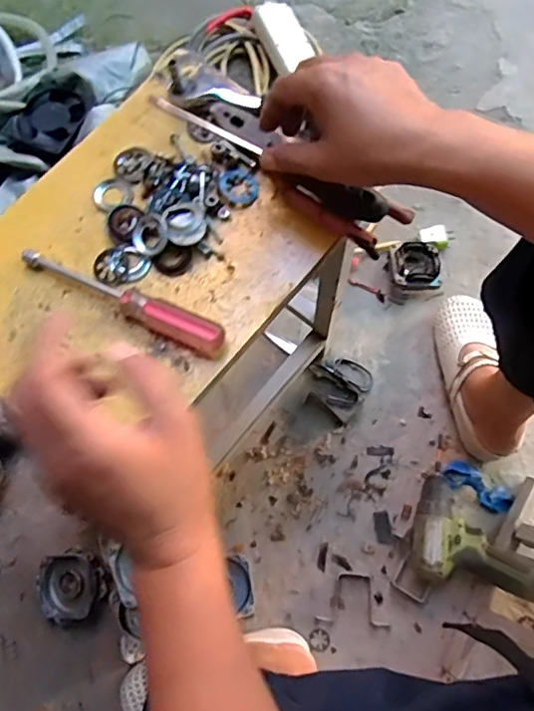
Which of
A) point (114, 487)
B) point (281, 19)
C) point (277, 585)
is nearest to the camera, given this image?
point (114, 487)

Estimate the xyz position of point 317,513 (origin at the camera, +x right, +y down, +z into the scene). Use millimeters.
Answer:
(74, 234, 819)

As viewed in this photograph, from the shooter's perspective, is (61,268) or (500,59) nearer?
(61,268)

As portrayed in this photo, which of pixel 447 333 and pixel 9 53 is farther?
pixel 9 53

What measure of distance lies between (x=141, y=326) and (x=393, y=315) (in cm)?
56.6

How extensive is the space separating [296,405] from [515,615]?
41.7 centimetres

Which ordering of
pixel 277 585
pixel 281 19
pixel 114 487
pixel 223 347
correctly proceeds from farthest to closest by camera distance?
1. pixel 281 19
2. pixel 277 585
3. pixel 223 347
4. pixel 114 487

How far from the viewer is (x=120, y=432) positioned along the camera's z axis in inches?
11.11

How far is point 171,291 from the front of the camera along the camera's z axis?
44.4 centimetres

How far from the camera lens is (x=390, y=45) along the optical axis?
41.28 inches

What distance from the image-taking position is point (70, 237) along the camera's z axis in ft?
1.508

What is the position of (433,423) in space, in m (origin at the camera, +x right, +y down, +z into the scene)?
(0.255, 0.104, 0.845)

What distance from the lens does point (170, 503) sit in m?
0.294

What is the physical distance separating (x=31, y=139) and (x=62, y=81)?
4.27 inches

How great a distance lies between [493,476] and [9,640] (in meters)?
0.736

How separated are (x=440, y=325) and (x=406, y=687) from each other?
0.554 meters

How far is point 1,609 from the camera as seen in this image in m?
0.791

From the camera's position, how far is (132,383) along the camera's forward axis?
0.303m

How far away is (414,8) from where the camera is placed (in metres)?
1.075

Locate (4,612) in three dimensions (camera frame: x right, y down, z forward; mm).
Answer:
(-375, 368, 791)

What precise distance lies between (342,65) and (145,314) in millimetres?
220

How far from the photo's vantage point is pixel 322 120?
1.203 ft

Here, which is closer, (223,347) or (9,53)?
(223,347)
